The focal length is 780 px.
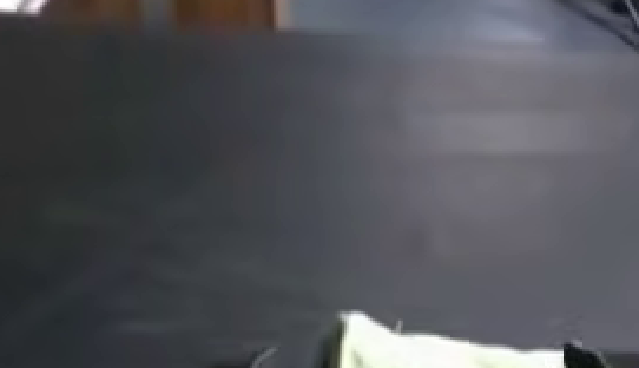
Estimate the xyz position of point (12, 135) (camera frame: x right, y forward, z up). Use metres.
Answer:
(-0.127, 0.337, 0.020)

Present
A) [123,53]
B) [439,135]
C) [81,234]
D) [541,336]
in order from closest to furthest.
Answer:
[541,336] < [81,234] < [439,135] < [123,53]

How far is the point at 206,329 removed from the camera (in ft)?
0.85

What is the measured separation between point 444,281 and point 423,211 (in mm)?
37

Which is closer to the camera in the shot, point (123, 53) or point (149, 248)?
point (149, 248)

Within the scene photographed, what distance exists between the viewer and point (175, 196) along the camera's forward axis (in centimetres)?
30.8

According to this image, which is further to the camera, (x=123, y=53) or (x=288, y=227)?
(x=123, y=53)

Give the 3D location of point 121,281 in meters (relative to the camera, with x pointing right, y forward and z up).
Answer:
(-0.067, 0.275, -0.034)

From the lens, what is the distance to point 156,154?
12.94 inches

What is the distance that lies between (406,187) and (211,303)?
95mm

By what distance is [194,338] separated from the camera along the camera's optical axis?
25.6cm

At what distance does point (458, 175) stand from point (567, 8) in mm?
2029

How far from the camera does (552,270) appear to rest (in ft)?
0.92

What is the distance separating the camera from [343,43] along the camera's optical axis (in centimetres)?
39.9

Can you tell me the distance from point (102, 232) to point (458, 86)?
0.18 metres

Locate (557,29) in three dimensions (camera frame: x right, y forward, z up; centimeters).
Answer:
(66.0, 208.8, 42.7)

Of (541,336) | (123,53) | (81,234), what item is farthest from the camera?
(123,53)

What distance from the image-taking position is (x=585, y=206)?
0.31 metres

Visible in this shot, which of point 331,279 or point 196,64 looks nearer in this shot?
point 331,279

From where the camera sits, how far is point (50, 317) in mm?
263

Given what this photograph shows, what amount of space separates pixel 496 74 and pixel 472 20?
1815 millimetres

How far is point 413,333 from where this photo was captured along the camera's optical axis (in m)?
0.26

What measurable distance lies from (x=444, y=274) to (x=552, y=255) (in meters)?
0.04
